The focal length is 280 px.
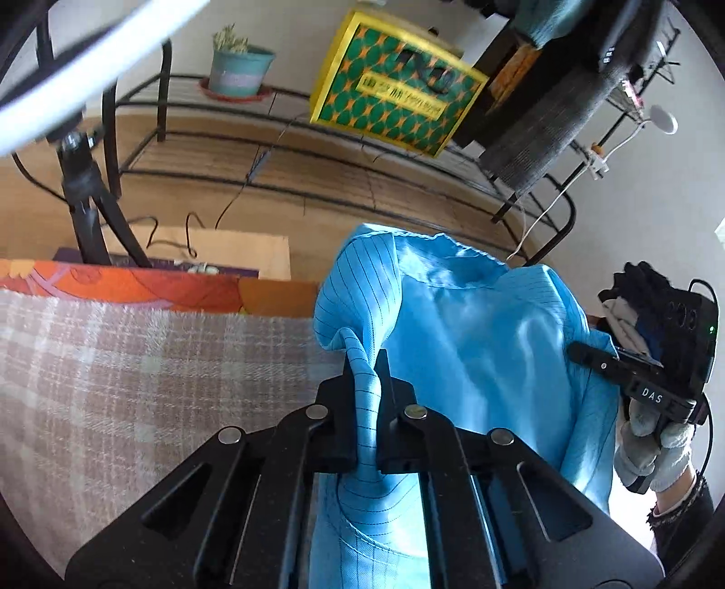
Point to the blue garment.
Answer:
(476,344)

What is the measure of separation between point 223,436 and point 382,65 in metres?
0.588

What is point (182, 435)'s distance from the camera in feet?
0.329

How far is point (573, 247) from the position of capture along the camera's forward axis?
3.658 feet

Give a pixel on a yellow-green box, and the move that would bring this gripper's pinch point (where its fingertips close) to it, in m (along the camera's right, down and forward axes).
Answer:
[394, 91], offset (0.062, -0.432, 0.331)

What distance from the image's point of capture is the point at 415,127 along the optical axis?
0.541 m

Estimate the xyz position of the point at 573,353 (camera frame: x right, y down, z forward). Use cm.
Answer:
(17.5, 5.5, 18.0)

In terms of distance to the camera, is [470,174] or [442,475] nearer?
[442,475]

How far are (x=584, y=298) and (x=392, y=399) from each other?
142.7cm

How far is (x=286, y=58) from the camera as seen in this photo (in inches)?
21.12

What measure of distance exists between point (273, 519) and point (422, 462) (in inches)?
1.62

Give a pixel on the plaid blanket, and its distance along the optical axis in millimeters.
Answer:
(135,362), 108 millimeters

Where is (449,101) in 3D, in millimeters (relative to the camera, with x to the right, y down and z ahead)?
(186, -406, 490)

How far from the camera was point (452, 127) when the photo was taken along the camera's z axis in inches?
21.64

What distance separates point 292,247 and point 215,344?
1.596ft

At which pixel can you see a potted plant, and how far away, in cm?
(239, 68), 39.0 cm

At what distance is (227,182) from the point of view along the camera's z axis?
59.5cm

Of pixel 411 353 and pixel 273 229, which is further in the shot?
pixel 273 229

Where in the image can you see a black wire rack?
(316, 181)

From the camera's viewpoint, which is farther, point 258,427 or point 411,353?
point 411,353

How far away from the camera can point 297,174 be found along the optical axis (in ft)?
2.402

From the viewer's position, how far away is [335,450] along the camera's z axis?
6.6 cm
